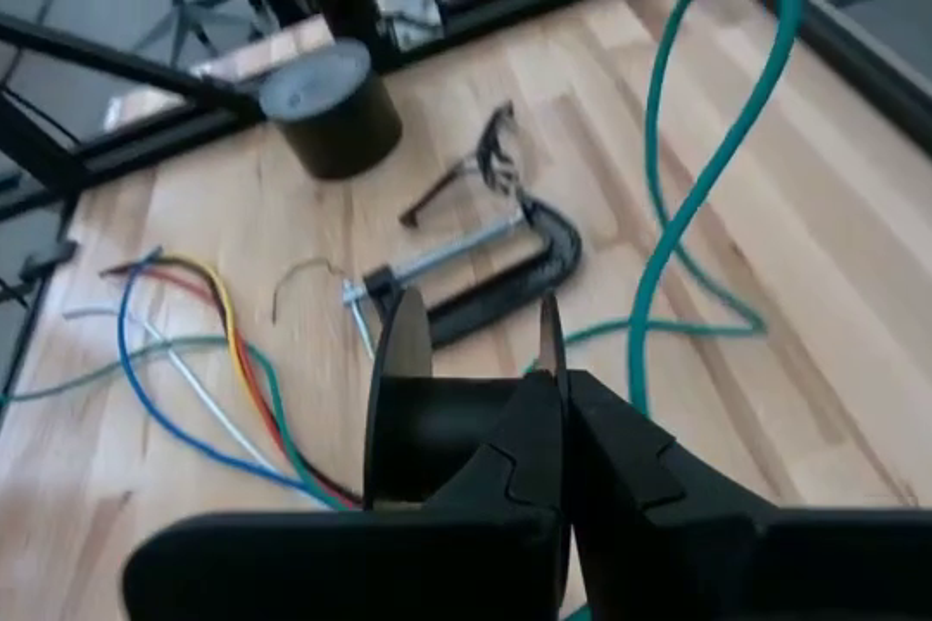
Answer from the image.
How wide should I open the fingers to get around the black round spool @ x=325, y=102? Roughly is fine. Write numbers in words.
ninety-six millimetres
So how far away from us is the black round spool @ x=325, y=102 in this picture? Roughly is fine. Write numbers in words.
four hundred fifty-nine millimetres
